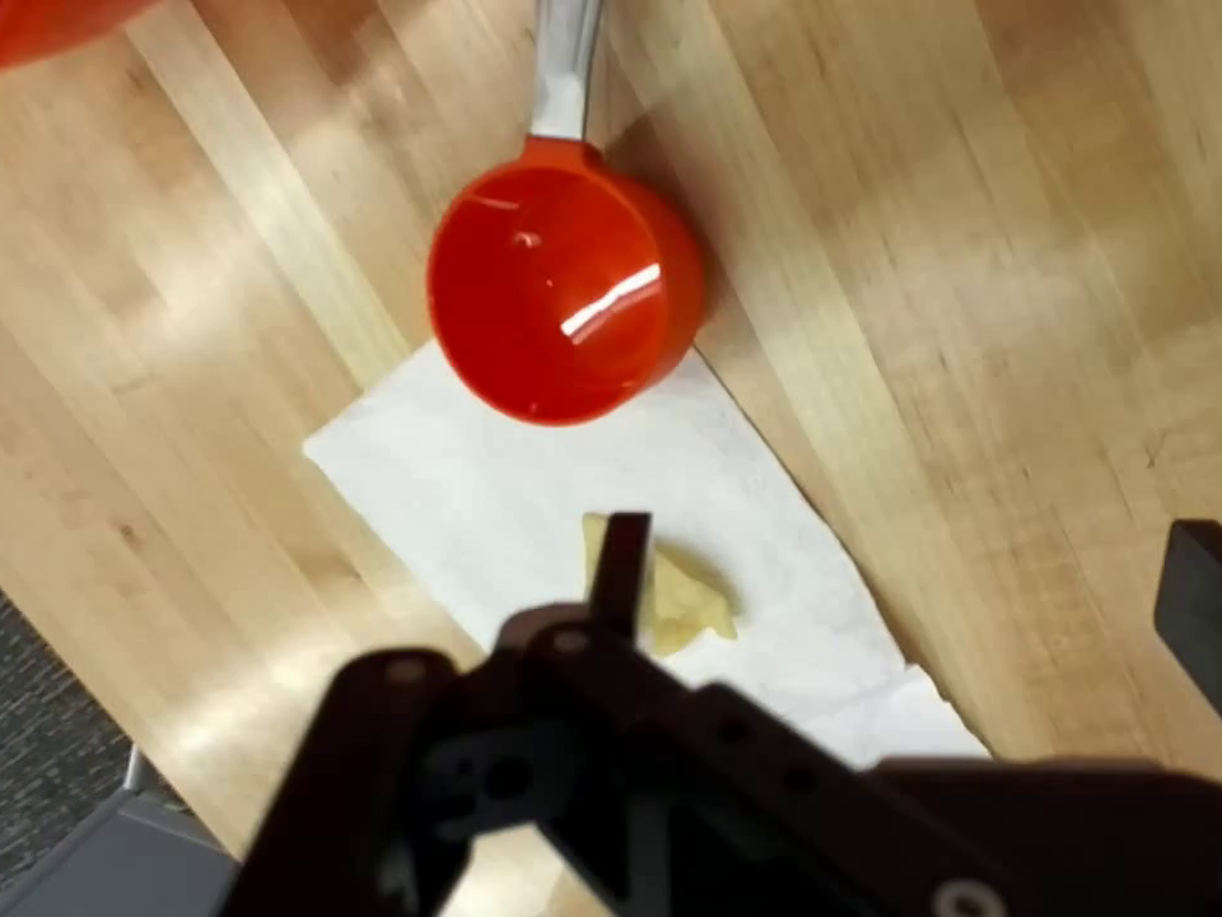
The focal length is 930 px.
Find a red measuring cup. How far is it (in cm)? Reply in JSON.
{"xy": [564, 271], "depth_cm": 24.5}
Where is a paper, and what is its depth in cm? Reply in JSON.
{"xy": [474, 485], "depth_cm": 30.1}
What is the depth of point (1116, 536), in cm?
24.1
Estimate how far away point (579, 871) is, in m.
0.11
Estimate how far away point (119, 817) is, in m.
1.50
